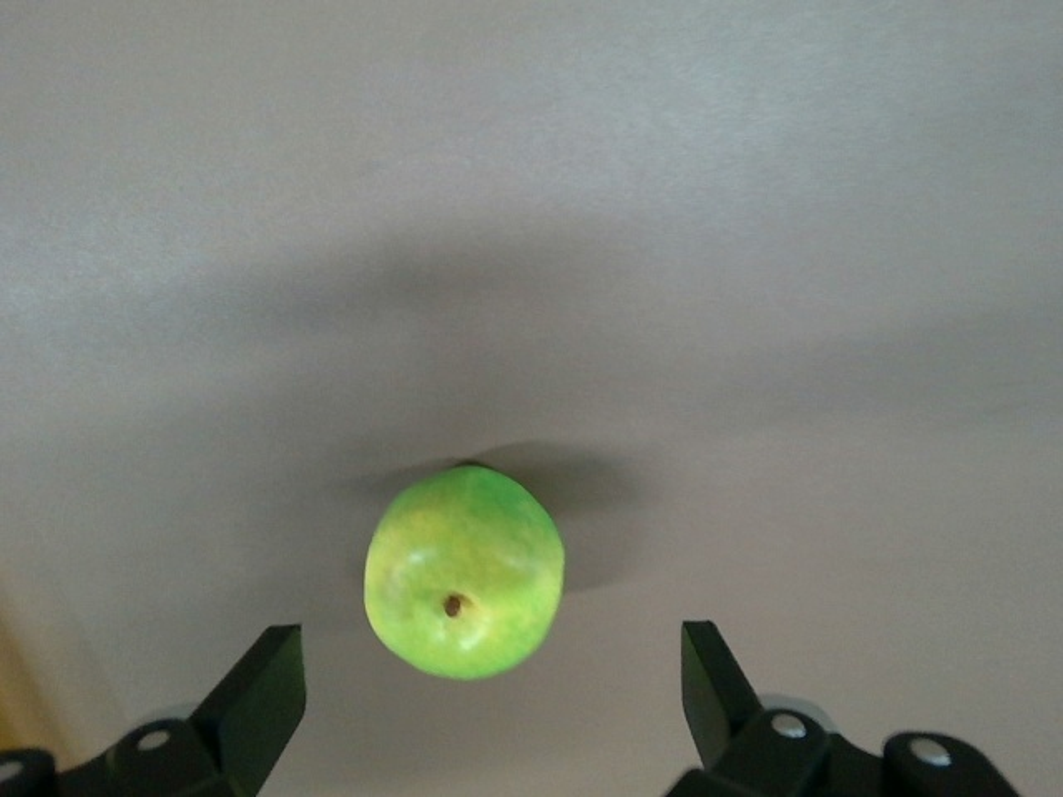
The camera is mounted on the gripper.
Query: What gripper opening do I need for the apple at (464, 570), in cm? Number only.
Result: 7.5
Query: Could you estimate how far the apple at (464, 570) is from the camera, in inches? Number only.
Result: 9.2
